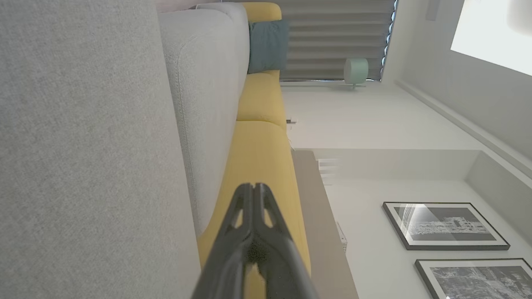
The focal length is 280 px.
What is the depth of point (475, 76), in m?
2.422
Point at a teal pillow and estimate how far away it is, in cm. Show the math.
Pixel: (267, 32)
Endpoints: (267, 69), (269, 22)
Size in the image = √((269 − 267)² + (69 − 22)²) = 47 px
Physical size ≈ 42.8 cm
Depth = focal length × physical size ÷ size in the image = 280 × 42.8 ÷ 47 = 255.0 cm
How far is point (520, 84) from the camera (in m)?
1.976
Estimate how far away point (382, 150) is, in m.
2.107
